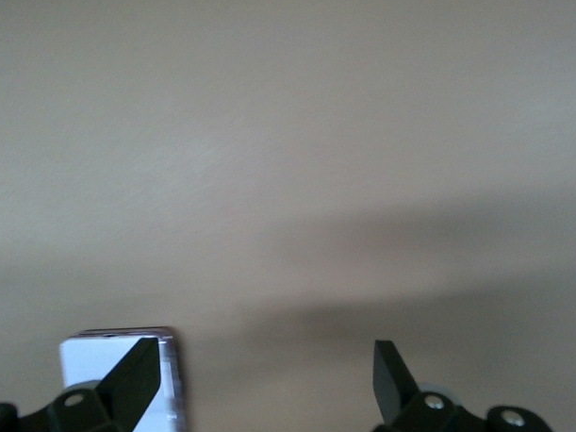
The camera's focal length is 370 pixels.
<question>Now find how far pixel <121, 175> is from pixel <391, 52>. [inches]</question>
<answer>About 7.7 inches</answer>
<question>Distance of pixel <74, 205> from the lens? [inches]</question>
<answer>About 10.1 inches</answer>
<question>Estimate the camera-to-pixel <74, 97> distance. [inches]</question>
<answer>About 9.9 inches</answer>
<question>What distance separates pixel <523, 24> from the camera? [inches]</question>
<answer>About 8.5 inches</answer>
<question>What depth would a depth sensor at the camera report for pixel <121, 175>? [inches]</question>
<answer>About 9.8 inches</answer>
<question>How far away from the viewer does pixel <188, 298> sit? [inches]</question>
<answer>About 9.8 inches</answer>
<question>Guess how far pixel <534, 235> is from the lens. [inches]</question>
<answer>About 8.7 inches</answer>
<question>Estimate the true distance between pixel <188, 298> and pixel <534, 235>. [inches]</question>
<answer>About 8.9 inches</answer>
